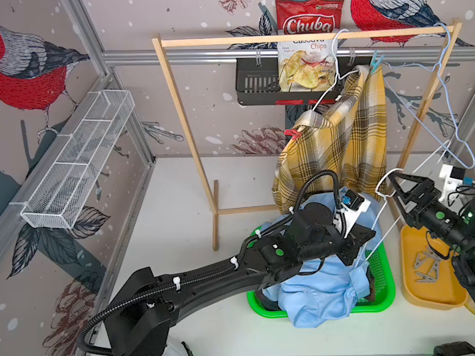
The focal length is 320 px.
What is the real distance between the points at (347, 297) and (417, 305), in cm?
22.6
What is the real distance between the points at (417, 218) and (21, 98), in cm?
87.9
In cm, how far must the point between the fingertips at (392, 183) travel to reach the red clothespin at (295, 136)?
24.1
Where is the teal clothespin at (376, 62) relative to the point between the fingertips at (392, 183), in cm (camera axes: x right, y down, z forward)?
-0.9, -30.5, 8.8
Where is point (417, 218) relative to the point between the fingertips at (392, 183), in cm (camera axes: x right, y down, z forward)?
2.3, 6.9, -7.9
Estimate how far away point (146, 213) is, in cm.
108.1
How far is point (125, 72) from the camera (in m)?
0.999
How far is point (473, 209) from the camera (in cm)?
53.4
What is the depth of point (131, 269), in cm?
94.9
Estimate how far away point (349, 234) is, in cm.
63.8
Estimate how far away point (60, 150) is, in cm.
74.7
